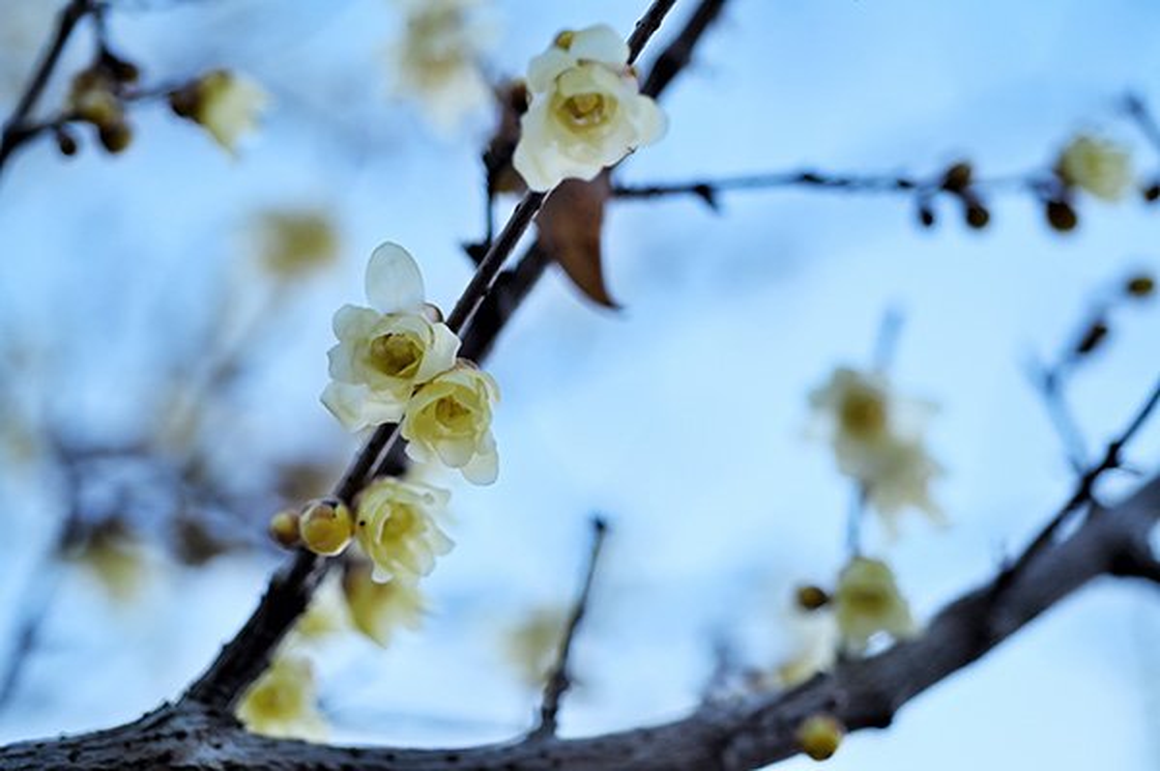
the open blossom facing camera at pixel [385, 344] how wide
1.7 cm

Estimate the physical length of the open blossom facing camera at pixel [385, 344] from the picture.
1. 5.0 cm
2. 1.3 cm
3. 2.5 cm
3

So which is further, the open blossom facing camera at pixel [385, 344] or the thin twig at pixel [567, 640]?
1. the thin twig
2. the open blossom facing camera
1

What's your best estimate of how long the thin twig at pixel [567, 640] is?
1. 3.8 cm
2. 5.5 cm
1

